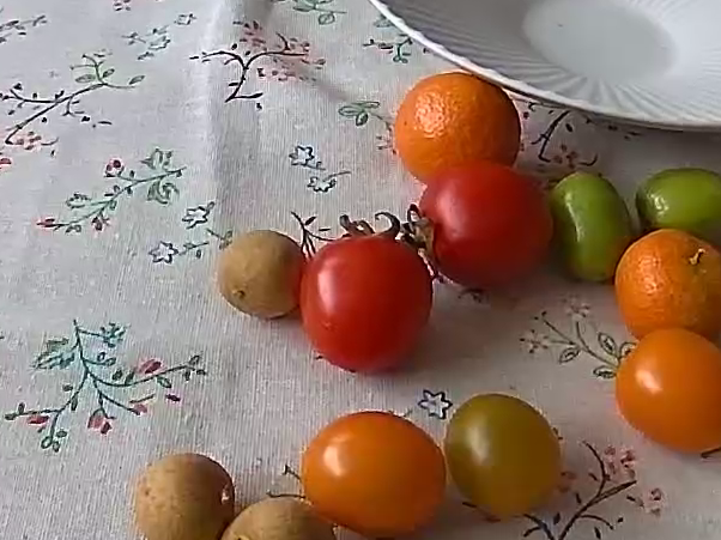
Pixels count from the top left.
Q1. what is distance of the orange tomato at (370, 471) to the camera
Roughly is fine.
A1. 8 inches.

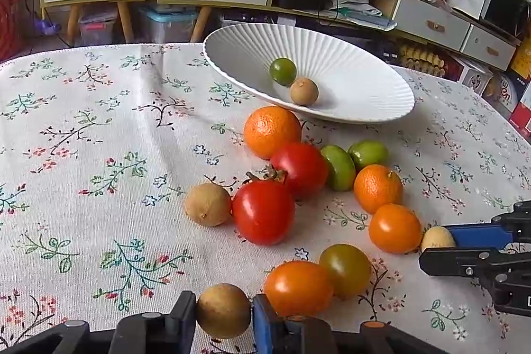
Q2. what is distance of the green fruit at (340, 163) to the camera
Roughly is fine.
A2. 9 inches.

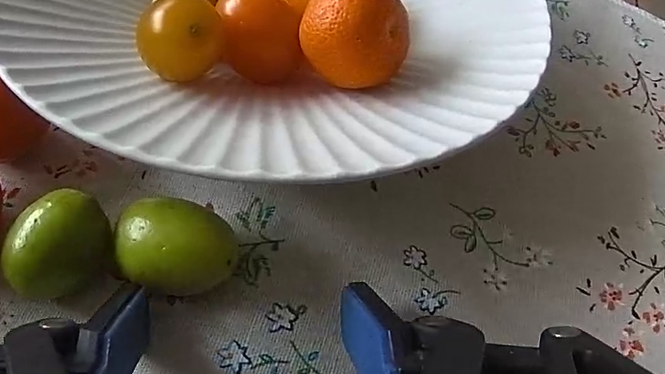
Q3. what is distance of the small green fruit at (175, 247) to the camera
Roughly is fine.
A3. 6 inches.

